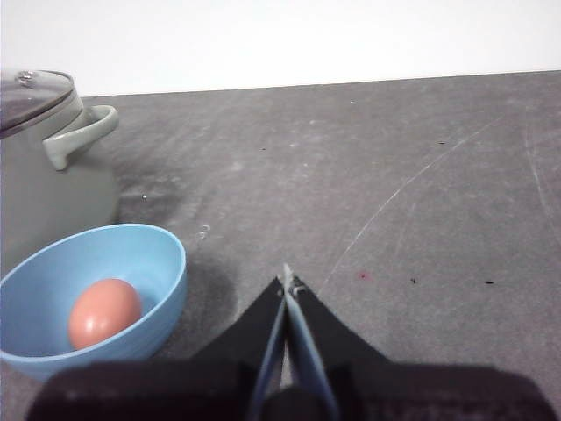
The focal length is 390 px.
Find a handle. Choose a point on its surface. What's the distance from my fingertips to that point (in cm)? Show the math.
Where the fingertips would meet: pixel (287, 285), depth ≈ 13.4 cm
Handle: pixel (59, 146), depth ≈ 28.9 cm
Ahead = object depth - fingertip depth = 28.9 - 13.4 = 15.5 cm
Right of the fingertips ≈ -16.6 cm
Down from the fingertips ≈ -7.1 cm
Distance = √(ahead² + right² + down²) = √(15.5² + (-16.6)² + (-7.1)²) = 23.8 cm
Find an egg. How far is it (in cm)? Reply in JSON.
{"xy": [108, 307], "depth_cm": 25.6}
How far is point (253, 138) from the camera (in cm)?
56.6
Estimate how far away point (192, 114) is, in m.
0.68
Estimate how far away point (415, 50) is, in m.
0.70
